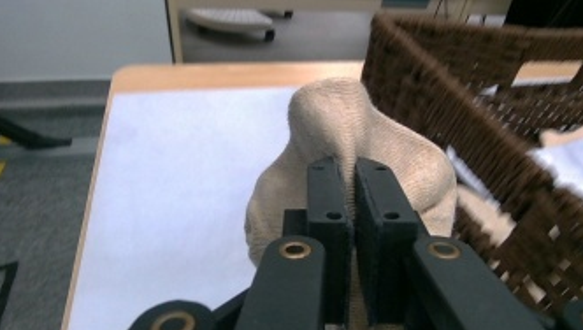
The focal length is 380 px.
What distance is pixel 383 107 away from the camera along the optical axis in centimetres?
26.2

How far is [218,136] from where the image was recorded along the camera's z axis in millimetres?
344

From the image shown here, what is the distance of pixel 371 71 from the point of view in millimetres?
273

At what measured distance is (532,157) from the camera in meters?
0.15

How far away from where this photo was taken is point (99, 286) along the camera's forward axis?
22.6 centimetres

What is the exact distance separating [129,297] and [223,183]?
0.350 ft

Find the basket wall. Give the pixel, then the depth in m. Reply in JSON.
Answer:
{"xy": [462, 106], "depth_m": 0.186}

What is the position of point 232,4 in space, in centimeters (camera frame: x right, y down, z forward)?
(-21.2, -58.3, 139.4)

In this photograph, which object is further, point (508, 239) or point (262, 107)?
point (262, 107)

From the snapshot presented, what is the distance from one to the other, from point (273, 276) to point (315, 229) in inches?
0.69

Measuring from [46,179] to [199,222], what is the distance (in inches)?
42.09

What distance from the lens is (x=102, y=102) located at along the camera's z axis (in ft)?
4.65

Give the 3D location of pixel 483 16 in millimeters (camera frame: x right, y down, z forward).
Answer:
(851, -656, 1650)

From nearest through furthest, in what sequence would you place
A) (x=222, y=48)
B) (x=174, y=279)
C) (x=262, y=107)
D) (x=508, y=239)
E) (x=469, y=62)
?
1. (x=508, y=239)
2. (x=174, y=279)
3. (x=469, y=62)
4. (x=262, y=107)
5. (x=222, y=48)

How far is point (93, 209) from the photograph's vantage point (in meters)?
0.27

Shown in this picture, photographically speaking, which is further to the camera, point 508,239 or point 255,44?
point 255,44

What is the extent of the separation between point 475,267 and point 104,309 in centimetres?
21.4

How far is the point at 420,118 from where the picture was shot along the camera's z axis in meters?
0.22
